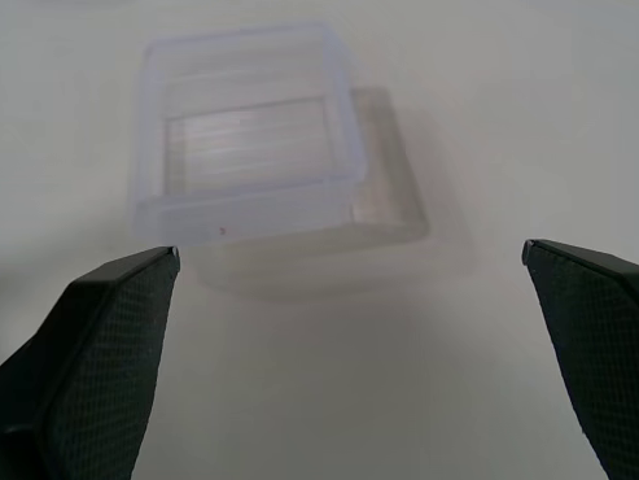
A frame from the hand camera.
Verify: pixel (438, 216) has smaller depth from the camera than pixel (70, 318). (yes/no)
no
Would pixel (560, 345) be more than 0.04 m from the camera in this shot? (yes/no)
yes
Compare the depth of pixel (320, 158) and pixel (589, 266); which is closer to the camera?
pixel (589, 266)
